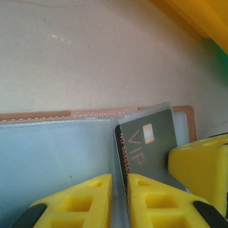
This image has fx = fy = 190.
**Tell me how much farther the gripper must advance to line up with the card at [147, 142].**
26 mm

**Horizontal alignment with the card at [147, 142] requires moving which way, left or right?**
right

